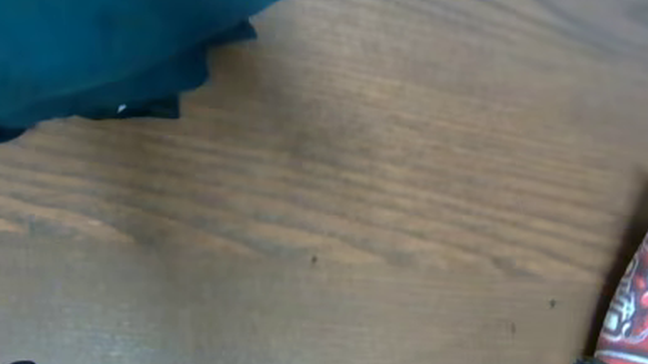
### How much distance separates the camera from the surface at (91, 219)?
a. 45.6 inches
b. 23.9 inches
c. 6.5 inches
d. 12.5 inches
d. 12.5 inches

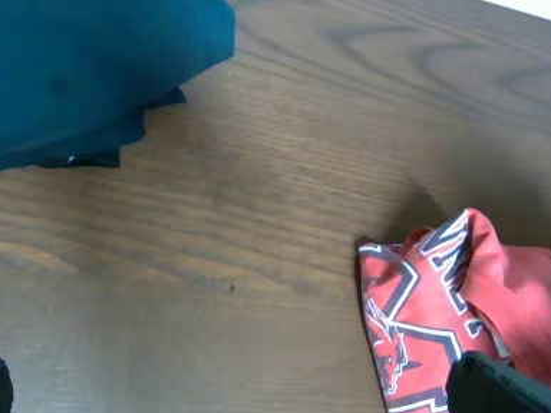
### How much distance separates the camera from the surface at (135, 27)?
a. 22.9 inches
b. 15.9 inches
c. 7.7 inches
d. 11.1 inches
d. 11.1 inches

